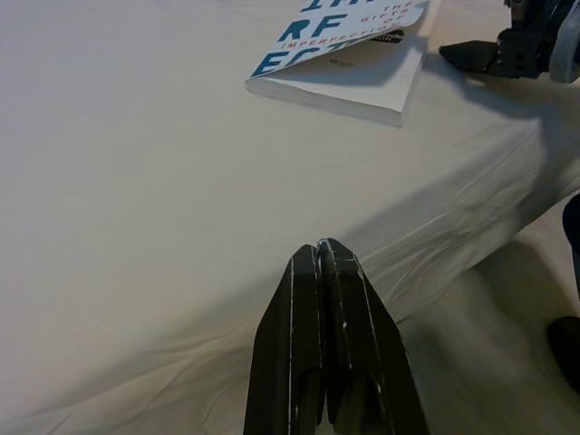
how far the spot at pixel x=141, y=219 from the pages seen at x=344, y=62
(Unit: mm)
221 millimeters

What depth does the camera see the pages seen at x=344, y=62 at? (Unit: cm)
33.3 centimeters

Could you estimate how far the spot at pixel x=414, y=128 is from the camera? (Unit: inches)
11.5 inches

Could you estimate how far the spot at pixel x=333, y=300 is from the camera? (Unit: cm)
7.6 centimeters

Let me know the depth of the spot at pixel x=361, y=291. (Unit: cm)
7.6 centimeters

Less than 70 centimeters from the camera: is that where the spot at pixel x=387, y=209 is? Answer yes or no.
yes

